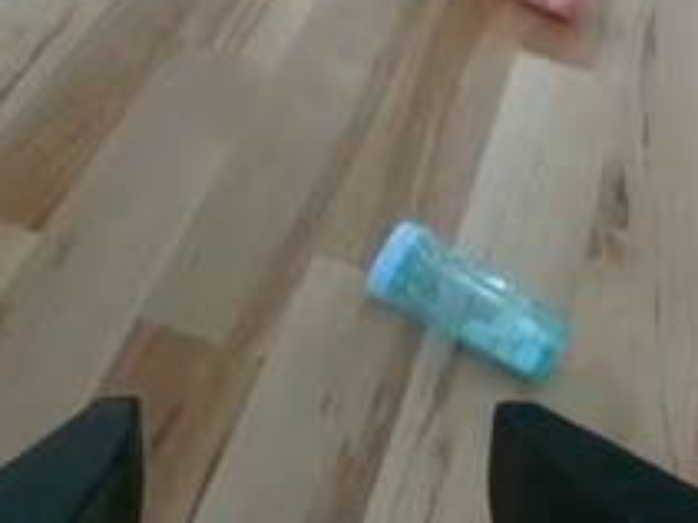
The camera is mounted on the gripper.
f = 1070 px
Looking at the point at 332,97 and the point at 173,514, the camera sits closer to the point at 173,514.
The direct distance between the point at 173,514 and the point at 167,74 works out to 0.19 m.
Of the point at 114,177 and the point at 438,1, the camera is closer to the point at 114,177.
